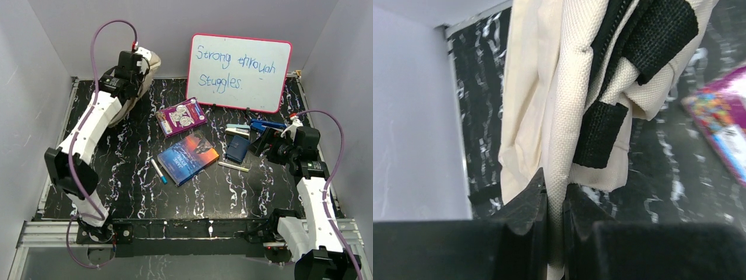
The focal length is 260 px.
Looking at the student bag located at (568, 104) and the table located at (661, 201), what sits nearer the lens is the student bag.
Of the spot at pixel (663, 65) and the spot at pixel (694, 116), the lower depth value goes to the spot at pixel (663, 65).
In this photo, of the spot at pixel (565, 208) and the spot at pixel (743, 56), the one closer to the camera is the spot at pixel (565, 208).
